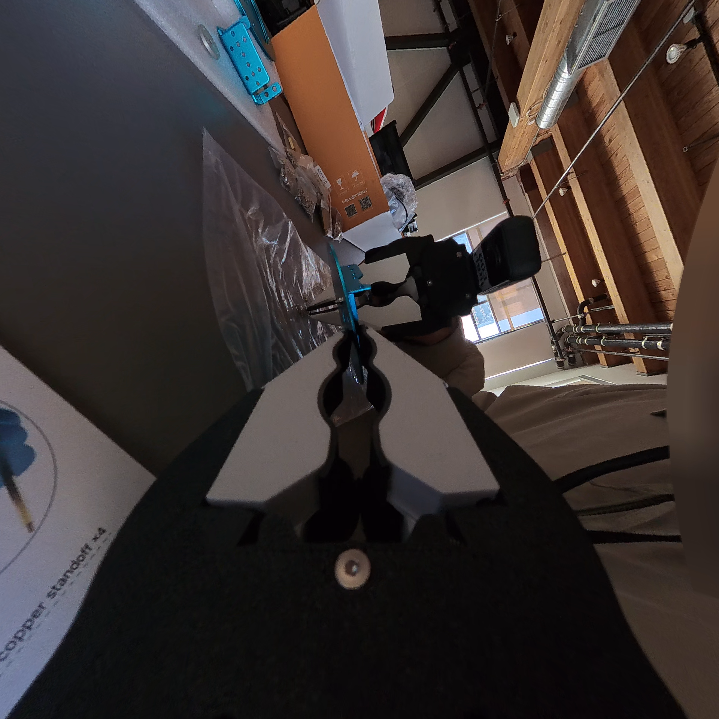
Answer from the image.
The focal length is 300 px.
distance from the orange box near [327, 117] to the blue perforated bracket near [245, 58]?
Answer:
It comes to 0.191 m.
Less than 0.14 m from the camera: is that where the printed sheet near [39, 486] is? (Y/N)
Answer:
Y
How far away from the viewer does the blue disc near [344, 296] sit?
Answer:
Depth: 0.141 m.
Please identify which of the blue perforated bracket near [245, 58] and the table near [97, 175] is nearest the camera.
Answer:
That would be the table.
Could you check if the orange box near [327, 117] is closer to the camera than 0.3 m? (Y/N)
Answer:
N
